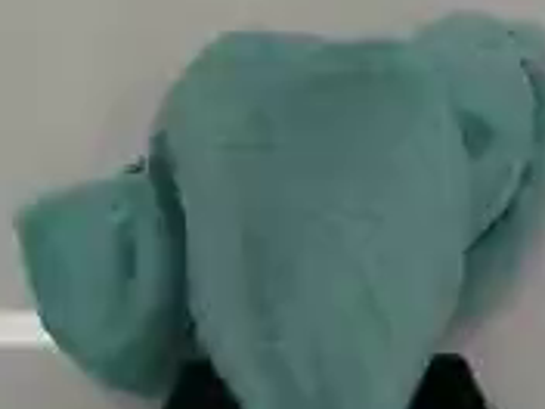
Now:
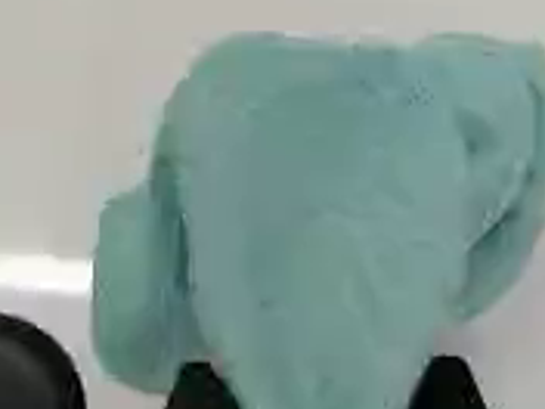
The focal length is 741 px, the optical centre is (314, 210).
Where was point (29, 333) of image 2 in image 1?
out of view
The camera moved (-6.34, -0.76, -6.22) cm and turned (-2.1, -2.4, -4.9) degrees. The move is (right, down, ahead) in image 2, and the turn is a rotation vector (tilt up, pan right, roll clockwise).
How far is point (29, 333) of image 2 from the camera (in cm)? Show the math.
Match in image 1: out of view, so can't triangulate
Estimated depth ≈ 28.7 cm
